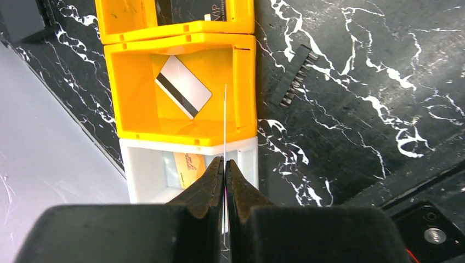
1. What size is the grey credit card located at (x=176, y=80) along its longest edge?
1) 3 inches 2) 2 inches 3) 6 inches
1
